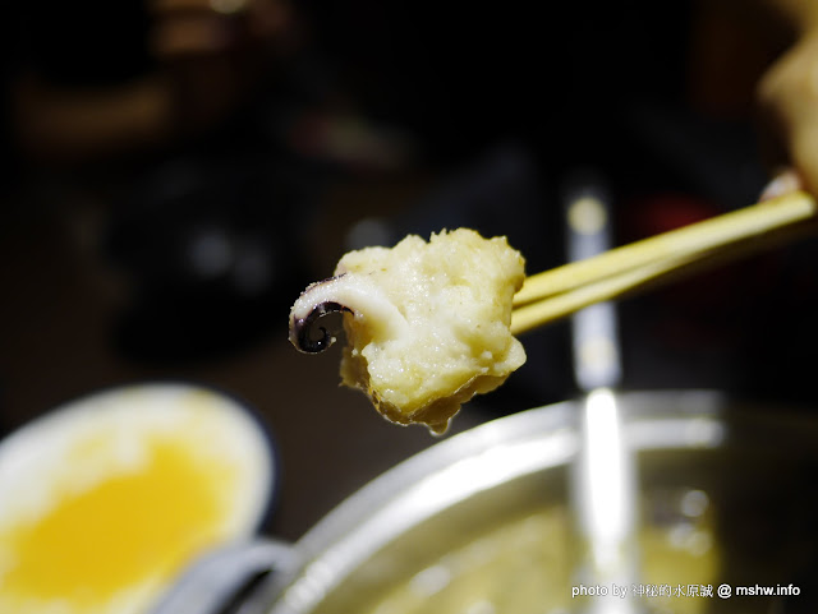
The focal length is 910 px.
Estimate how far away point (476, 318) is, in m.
0.19
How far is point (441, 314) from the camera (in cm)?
19.0
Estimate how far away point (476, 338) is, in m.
0.19
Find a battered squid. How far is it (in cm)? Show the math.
Position in the image: (421, 323)
Endpoints: (293, 344), (510, 308)
Size in pixels = sqrt((510 - 293)^2 + (344 - 308)^2) = 220 px
Physical size: about 4.6 cm
Depth = focal length * physical size / size in pixels = 910 * 4.6 / 220 = 19.0 cm
